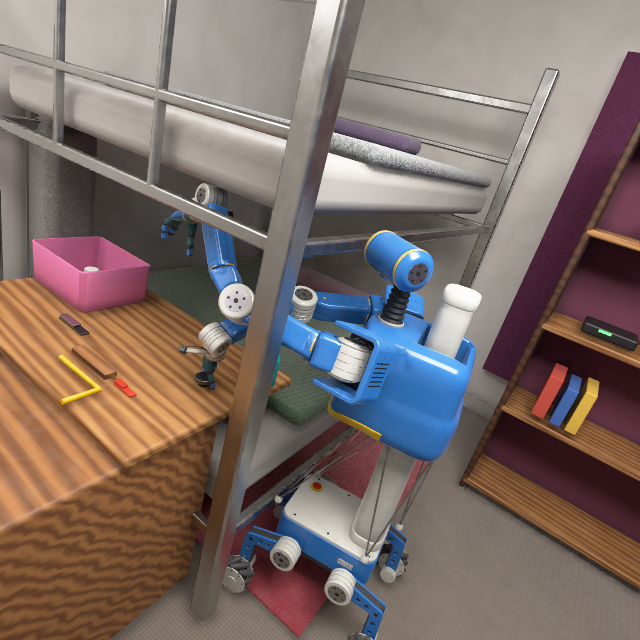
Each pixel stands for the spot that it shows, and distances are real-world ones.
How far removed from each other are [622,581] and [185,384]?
7.294ft

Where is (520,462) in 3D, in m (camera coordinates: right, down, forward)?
(1.139, 0.809, 2.477)

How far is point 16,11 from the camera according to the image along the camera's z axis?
1.68 m

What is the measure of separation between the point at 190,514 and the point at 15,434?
0.58 meters

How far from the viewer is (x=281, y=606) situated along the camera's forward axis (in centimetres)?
153.2

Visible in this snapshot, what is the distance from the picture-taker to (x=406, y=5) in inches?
114.52

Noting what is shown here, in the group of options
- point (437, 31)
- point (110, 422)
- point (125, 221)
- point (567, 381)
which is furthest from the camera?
point (437, 31)

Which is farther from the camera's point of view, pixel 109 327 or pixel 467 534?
pixel 467 534

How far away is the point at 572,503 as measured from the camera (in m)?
2.36

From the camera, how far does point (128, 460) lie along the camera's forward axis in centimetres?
103.0

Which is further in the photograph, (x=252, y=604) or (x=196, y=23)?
(x=196, y=23)

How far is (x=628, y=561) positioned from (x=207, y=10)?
3.47 meters

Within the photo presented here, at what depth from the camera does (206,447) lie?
1303mm

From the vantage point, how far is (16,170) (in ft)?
6.24

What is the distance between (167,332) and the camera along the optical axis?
1607 millimetres

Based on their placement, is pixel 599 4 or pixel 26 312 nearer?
pixel 26 312

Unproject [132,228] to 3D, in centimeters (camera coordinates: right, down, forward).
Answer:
(-106.6, -52.0, 248.1)

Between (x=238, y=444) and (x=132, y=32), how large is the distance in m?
2.01

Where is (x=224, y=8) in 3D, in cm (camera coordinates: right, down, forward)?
(-51.9, -169.2, 237.0)

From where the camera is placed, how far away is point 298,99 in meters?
0.85

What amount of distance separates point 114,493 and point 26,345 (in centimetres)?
58.6

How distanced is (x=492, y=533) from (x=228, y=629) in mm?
1331

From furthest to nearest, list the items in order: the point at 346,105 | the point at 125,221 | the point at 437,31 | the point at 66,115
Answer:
the point at 346,105 → the point at 437,31 → the point at 125,221 → the point at 66,115
